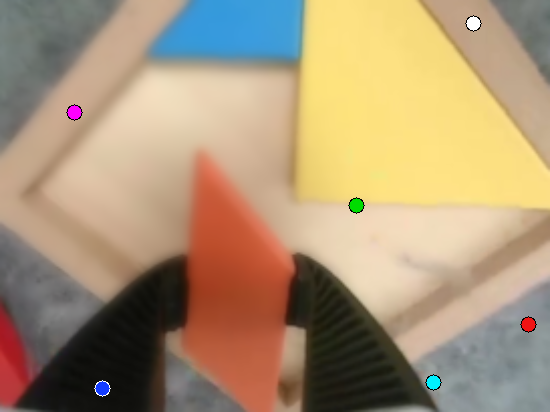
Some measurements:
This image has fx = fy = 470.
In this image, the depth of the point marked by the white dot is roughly 10 cm.
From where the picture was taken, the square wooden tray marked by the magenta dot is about 11 cm away.
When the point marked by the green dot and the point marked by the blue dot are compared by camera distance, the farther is the point marked by the green dot.
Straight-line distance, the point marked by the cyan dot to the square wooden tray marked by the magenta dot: 14 cm.
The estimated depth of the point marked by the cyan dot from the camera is 17 cm.
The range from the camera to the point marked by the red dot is 15 cm.
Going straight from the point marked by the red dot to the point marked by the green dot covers 7 cm.
